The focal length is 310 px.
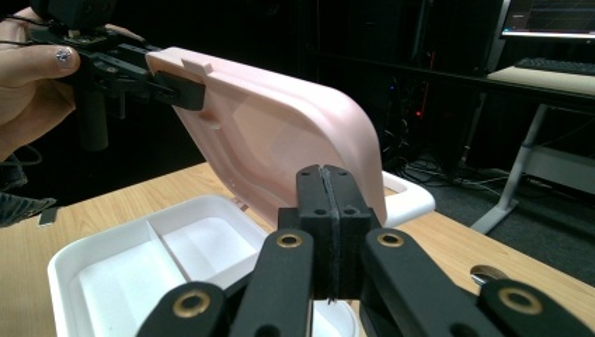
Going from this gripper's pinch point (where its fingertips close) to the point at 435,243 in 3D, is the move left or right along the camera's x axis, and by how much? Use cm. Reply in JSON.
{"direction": "right", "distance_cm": 20.0}

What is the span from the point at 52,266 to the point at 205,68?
195 mm

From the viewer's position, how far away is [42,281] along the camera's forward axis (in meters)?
0.392

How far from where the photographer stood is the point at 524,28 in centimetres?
130.7

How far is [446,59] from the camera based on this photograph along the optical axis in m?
1.758

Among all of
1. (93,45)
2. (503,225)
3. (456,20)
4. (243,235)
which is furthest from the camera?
(456,20)

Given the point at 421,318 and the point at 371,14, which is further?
the point at 371,14

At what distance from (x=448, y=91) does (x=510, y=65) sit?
1.166 feet

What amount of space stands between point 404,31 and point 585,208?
4.684ft

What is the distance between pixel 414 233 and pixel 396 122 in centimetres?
157.9

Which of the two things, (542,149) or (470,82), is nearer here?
(470,82)

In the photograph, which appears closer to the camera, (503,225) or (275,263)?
(275,263)

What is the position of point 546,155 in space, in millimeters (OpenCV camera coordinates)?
(1152, -61, 1397)

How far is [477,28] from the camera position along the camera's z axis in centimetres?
143.5

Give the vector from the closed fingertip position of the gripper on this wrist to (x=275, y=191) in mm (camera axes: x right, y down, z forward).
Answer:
(-27, 13, 150)

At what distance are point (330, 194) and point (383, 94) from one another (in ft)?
5.136

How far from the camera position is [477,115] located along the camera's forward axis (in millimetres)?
1911

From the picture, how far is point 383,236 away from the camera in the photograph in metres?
0.071

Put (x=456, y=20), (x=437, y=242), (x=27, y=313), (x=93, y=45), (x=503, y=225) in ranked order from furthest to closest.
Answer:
(x=456, y=20) > (x=503, y=225) > (x=437, y=242) > (x=27, y=313) > (x=93, y=45)

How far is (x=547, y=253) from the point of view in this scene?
53.30 inches

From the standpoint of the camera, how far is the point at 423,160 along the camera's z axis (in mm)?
2132

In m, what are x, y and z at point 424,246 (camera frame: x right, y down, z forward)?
(0.189, 0.116, 0.450)

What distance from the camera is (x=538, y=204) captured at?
168.9 cm

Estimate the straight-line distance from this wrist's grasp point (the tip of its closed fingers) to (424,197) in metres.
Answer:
0.127

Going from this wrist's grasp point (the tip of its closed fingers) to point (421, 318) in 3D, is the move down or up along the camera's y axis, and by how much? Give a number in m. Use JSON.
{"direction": "down", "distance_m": 0.017}

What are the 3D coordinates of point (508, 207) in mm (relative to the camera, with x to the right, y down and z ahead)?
(1109, 203, 1586)

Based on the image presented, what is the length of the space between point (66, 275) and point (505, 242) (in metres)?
1.678
